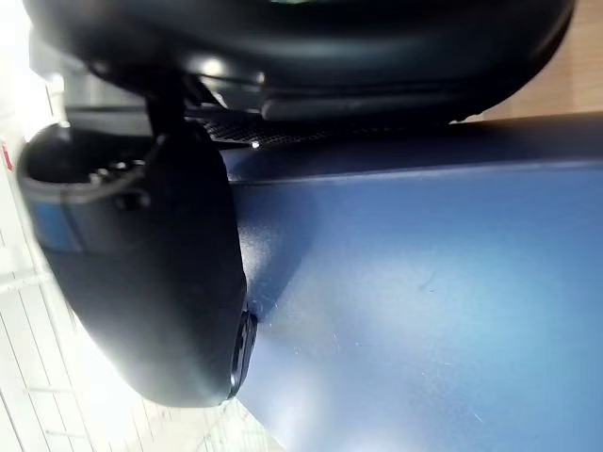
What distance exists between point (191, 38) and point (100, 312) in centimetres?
4.9

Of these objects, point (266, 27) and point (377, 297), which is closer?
point (266, 27)

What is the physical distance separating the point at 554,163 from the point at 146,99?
0.203 feet

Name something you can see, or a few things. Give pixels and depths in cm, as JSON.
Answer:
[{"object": "blue folder", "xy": [424, 283], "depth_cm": 5.6}]

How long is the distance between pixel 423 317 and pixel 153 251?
0.175 feet

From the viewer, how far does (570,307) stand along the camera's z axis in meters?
0.049

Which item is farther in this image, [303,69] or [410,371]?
[410,371]

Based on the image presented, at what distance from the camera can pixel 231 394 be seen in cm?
7.6

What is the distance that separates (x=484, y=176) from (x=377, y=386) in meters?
0.059

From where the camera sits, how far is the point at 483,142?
5.0 cm

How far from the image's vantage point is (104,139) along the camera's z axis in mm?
44

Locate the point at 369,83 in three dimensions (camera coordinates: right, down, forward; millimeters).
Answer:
(11, -26, 51)

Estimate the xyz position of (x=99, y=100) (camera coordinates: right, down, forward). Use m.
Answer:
(-0.032, -0.019, 0.043)

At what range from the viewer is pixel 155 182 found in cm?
4.3

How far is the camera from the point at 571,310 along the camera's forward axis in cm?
4.9

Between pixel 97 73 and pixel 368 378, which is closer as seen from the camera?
pixel 97 73

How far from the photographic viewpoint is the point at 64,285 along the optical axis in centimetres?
4.7

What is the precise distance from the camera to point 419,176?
48 millimetres
